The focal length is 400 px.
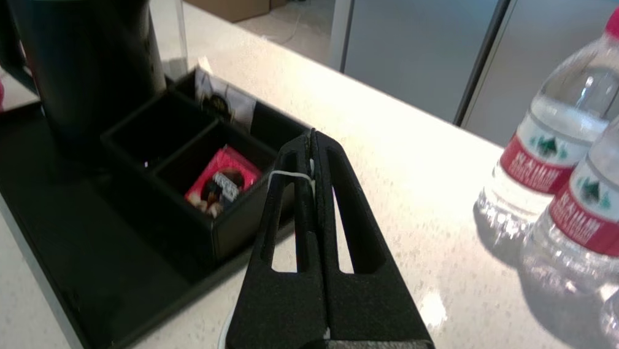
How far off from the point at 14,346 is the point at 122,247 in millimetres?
103

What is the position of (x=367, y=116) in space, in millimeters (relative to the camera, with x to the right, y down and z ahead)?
(75, -77, 527)

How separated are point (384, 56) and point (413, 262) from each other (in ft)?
4.751

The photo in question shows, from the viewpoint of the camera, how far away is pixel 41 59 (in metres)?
0.335

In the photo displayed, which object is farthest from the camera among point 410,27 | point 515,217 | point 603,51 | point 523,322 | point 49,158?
point 410,27

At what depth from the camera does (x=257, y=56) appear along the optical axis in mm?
637

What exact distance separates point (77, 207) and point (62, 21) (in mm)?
174

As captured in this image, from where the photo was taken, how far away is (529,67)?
1369 mm

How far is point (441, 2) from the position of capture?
142.4cm

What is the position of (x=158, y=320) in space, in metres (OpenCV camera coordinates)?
(-0.113, 0.109, 0.289)

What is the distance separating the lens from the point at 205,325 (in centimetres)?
29.8

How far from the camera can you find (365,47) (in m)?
1.724

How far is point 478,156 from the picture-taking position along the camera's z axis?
47.9 cm

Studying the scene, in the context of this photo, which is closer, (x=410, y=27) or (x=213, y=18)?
(x=213, y=18)

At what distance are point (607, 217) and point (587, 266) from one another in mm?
50

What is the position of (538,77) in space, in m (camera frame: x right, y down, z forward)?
(0.757, -0.323, 1.358)

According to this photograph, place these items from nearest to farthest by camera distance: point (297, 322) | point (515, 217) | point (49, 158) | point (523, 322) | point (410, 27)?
1. point (297, 322)
2. point (523, 322)
3. point (515, 217)
4. point (49, 158)
5. point (410, 27)

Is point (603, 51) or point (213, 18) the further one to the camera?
point (213, 18)

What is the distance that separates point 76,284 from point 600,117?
0.419 m

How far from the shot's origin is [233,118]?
38.1 centimetres

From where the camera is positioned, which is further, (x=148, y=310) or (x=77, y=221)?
(x=77, y=221)

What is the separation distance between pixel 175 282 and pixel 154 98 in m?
0.186

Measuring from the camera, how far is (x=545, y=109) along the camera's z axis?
0.322 meters
